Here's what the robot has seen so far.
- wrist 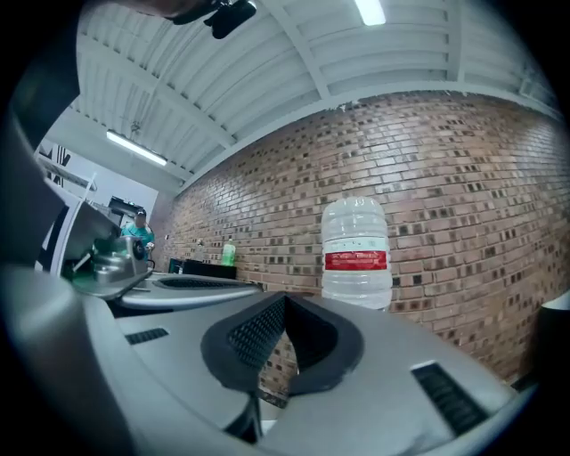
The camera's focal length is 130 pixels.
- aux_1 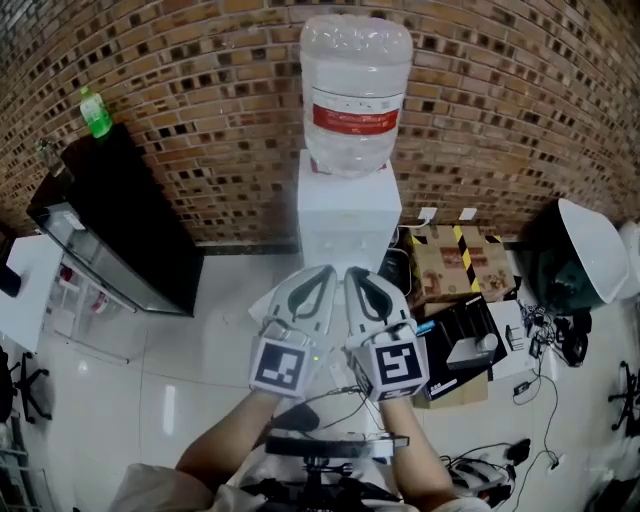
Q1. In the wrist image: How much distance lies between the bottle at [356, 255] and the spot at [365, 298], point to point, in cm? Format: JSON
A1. {"answer_cm": 12.7}

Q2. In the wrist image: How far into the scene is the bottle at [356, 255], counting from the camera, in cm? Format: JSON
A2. {"answer_cm": 35.5}

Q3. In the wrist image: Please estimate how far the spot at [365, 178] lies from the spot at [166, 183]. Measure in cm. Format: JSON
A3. {"answer_cm": 372.3}

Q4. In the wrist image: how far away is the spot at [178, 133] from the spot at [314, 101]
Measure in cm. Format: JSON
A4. {"answer_cm": 208.9}

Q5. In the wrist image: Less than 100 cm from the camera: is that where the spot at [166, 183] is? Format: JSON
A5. {"answer": false}

